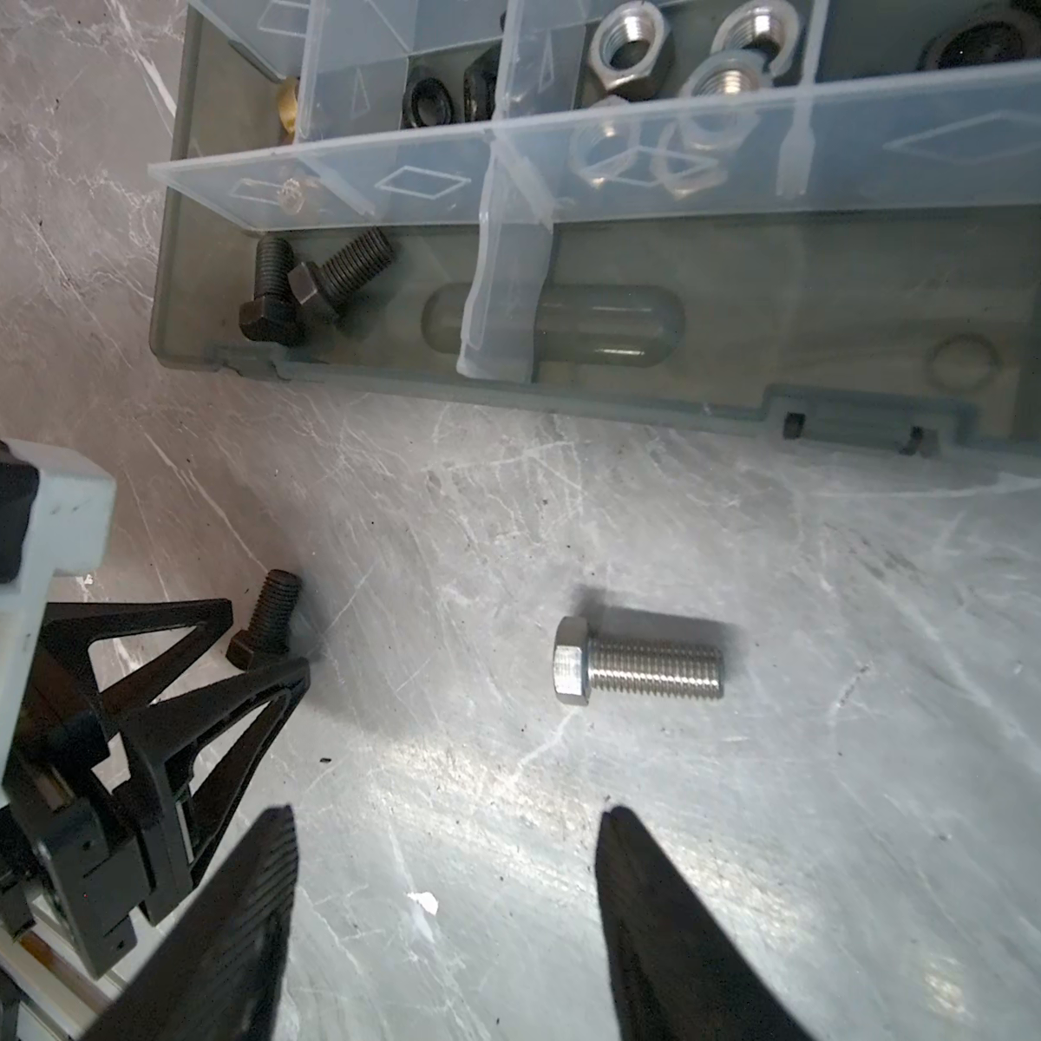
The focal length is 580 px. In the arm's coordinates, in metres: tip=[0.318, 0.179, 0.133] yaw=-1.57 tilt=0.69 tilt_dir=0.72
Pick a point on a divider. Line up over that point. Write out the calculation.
Divider: at (803, 135)
Spot straight below the gripper: (592, 688)
Gap right in the image ≈ 0.058 m
Gap up in the image ≈ 0.132 m
Image right, in the arm's axes = (cos(yaw), sin(yaw)) = (cos(-1.57), sin(-1.57)) = (0.001, -1.000)
Image up, in the arm's axes = (-sin(yaw), cos(yaw)) = (1.000, 0.001)
Move = gap right · image right + gap up · image up = 0.058 · (0.001, -1.000) + 0.132 · (1.000, 0.001) = (0.132, -0.058) m
Target = tip + move = (0.318, 0.179) + (0.132, -0.058) = (0.450, 0.121) m
Distance to move = √(0.132² + (-0.058)²) = 0.144 m
Lined up to begin with (within 0.02 m)? 0.144 ≥ 0.02, so no
